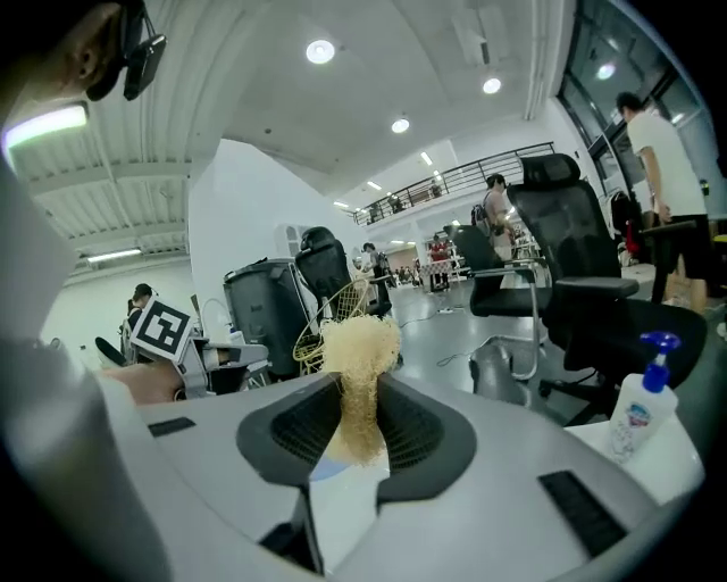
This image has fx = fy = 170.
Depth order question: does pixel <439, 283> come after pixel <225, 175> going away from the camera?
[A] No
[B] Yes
[B]
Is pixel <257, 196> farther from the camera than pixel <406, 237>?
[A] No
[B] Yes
[A]
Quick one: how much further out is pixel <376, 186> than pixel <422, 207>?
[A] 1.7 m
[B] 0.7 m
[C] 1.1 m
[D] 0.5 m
[C]
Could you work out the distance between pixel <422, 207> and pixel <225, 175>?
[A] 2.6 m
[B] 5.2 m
[B]
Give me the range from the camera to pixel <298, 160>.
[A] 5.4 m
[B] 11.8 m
[A]
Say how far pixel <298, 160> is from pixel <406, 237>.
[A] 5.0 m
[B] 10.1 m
[A]
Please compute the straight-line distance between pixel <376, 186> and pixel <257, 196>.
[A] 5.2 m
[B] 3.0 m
[A]
